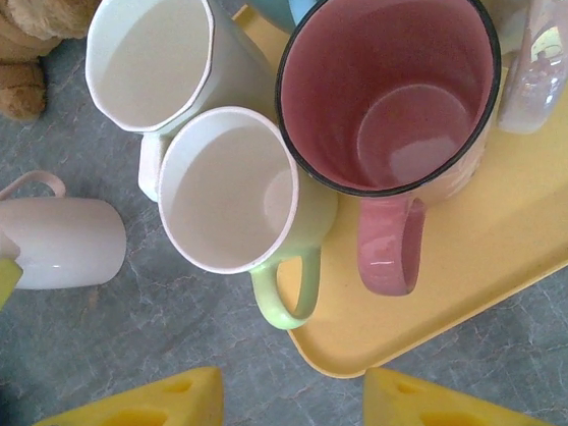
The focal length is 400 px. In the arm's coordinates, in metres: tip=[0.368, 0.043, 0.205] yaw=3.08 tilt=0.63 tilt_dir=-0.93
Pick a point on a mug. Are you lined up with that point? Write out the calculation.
Mug: pixel (60, 243)
Where the gripper would land if lowered straight down: (414, 292)
Error right in the picture ≈ -0.275 m
Error up in the picture ≈ 0.032 m
Picture right, in the arm's axes = (cos(yaw), sin(yaw)) = (cos(3.08), sin(3.08)) = (-0.998, 0.062)
Picture up, in the arm's axes = (-sin(yaw), cos(yaw)) = (-0.062, -0.998)
Move = error right · picture right + error up · picture up = -0.275 · (-0.998, 0.062) + 0.032 · (-0.062, -0.998) = (0.272, -0.049) m
New position = tip + move = (0.368, 0.043) + (0.272, -0.049) = (0.640, -0.006) m
Distance to move = √(0.272² + (-0.049)²) = 0.276 m
Lined up (within 0.02 m)? 0.276 ≥ 0.02, so no
